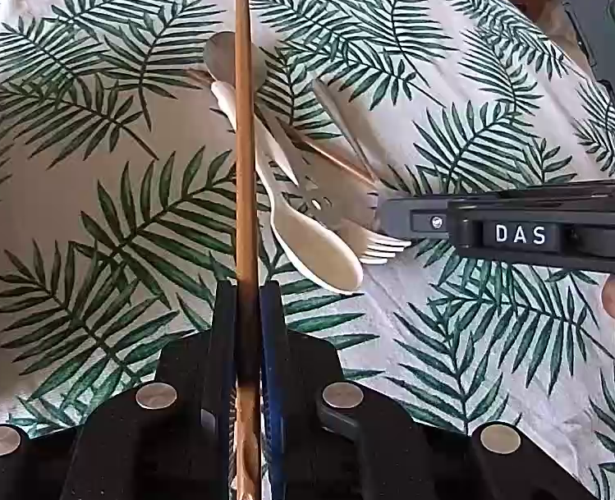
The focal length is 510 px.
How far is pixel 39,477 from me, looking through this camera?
approximately 0.07 m
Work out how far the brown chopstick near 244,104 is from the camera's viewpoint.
approximately 0.15 m
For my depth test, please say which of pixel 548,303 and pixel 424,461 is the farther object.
pixel 548,303
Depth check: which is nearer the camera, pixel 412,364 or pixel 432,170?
pixel 412,364
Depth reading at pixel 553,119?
approximately 0.37 m
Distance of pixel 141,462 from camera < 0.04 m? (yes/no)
no
